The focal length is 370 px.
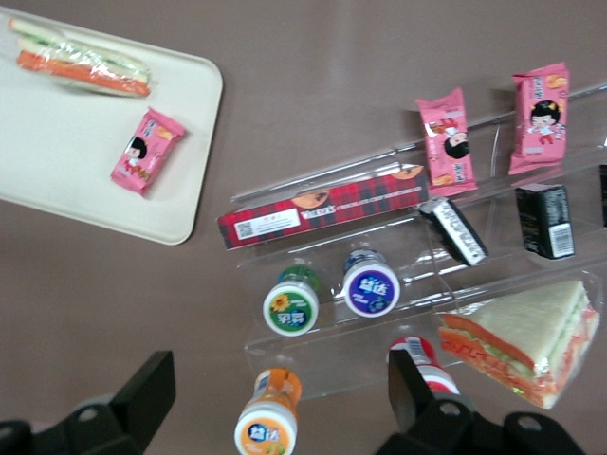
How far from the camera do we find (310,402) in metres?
0.561

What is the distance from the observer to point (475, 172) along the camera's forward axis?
19.39 inches

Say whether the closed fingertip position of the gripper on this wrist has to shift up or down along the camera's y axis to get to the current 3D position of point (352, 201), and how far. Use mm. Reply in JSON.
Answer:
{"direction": "up", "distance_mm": 83}

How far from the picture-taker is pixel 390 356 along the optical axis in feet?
0.436

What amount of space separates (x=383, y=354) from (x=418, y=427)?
1.053ft

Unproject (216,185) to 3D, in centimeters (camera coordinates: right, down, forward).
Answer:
(-13.1, -6.2, 52.6)

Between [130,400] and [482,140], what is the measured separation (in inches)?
19.86

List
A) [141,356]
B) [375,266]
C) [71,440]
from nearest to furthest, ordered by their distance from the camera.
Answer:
[71,440] → [375,266] → [141,356]

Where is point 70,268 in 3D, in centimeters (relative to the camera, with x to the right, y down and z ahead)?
(-36.8, 6.3, 56.3)

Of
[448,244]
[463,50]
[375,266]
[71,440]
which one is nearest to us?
[71,440]

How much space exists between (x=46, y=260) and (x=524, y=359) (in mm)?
642

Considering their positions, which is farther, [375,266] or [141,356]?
[141,356]

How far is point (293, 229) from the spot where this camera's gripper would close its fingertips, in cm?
26.4

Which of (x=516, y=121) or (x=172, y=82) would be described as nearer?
(x=516, y=121)

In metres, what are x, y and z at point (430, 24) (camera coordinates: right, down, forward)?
(0.160, -0.267, 0.474)

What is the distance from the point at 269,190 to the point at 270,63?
0.172 metres

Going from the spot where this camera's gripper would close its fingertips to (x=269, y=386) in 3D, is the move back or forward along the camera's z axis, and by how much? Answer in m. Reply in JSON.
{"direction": "forward", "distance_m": 0.212}

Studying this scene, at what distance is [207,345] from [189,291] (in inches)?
3.51

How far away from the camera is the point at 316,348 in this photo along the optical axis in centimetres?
40.3

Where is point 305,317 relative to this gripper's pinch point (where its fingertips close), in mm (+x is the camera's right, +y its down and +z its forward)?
(8, 36, 211)

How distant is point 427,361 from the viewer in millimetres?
329

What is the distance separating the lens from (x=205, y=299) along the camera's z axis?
552 millimetres

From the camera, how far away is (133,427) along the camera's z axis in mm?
109

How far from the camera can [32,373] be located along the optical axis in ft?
1.954

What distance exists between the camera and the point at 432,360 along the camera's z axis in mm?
344

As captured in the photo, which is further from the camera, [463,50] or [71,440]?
[463,50]

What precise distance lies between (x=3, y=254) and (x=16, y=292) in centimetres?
6.3
